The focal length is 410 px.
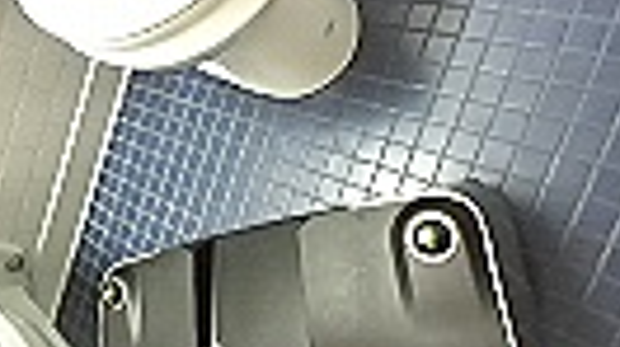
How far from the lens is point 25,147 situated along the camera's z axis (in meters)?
0.97

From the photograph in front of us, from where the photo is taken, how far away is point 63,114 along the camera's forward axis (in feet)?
3.38

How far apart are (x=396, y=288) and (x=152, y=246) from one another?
743mm

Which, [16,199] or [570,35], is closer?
[570,35]

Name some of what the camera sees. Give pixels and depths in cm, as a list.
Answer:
- dark blue tiled floor (457,110): 74.8 cm
- white lid (157,2): 47.8 cm

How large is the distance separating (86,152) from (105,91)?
17.9cm

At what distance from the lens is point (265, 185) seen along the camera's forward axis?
900 mm

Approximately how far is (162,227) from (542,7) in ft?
2.99

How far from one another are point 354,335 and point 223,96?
2.198 ft

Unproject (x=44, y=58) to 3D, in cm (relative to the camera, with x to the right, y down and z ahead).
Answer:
(-64.2, -28.0, 95.0)

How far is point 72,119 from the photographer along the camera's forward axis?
3.457 feet

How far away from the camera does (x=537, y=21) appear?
2.341 ft

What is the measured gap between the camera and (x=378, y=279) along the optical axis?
0.50 metres

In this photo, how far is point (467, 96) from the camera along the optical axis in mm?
744

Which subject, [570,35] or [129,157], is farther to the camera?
[129,157]

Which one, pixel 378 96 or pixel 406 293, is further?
pixel 378 96

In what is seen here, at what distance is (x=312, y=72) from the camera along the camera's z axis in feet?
2.62

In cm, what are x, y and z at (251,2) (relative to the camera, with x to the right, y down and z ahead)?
(-6.9, -19.9, 48.1)
